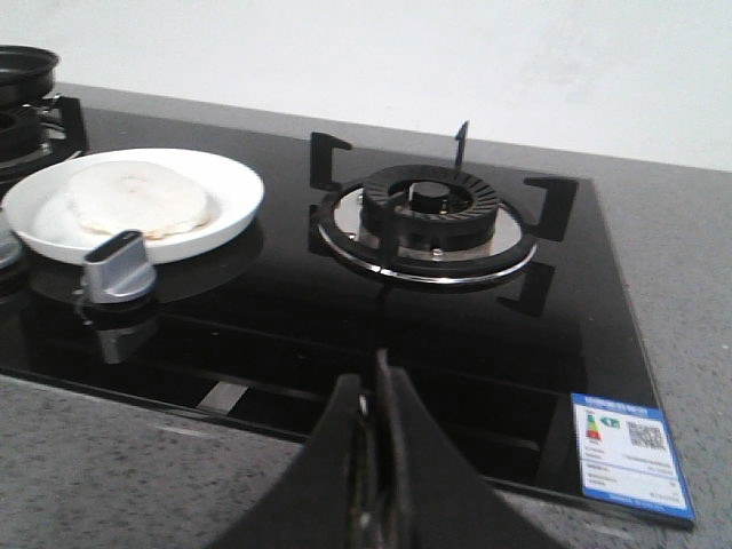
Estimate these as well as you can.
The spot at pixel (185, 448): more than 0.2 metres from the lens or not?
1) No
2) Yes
2)
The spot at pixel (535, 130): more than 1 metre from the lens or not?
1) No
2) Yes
1)
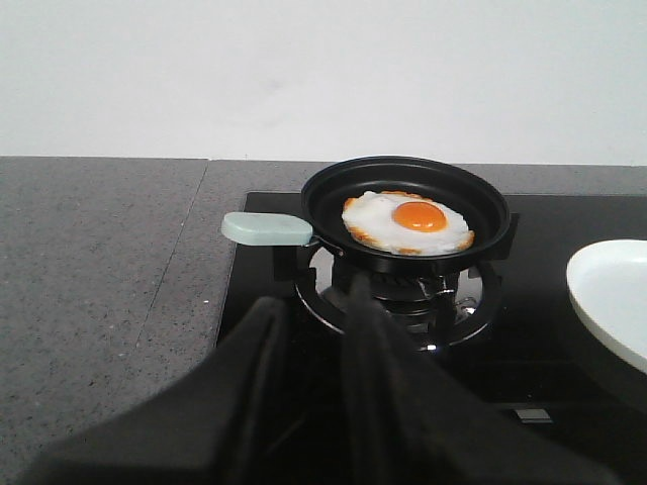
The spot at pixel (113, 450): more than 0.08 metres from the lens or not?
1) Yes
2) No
2)
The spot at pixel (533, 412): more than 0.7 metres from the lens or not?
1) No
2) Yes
1)
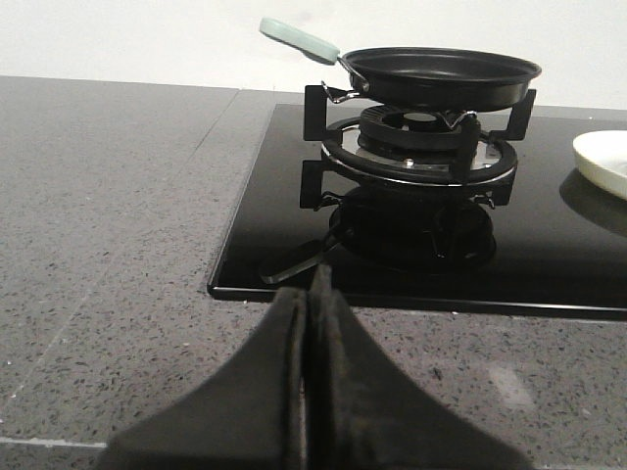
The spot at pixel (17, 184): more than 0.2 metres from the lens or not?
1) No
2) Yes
2)
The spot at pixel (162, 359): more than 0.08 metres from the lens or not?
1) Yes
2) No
1)
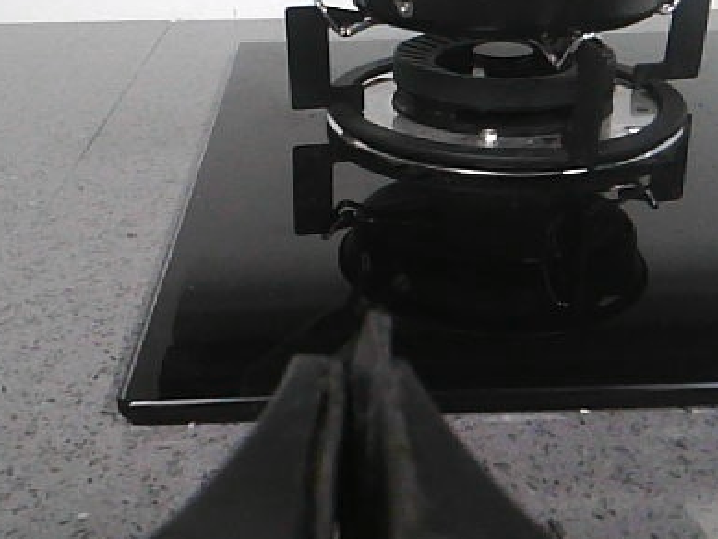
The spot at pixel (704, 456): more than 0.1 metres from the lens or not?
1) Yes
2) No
1)
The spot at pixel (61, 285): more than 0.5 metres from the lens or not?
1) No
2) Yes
1)
